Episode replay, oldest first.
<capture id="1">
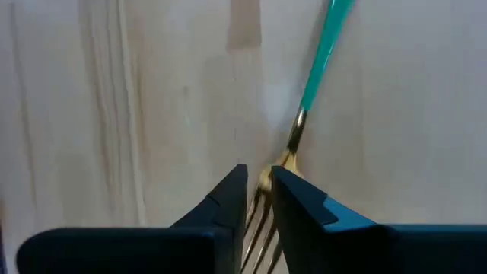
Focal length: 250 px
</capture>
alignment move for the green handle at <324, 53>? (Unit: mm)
Right: 28 mm; up: 52 mm
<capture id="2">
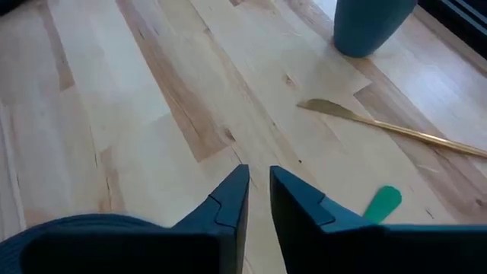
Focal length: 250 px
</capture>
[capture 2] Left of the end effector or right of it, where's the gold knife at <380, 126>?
Right
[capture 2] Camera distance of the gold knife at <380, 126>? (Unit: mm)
Roughly 259 mm
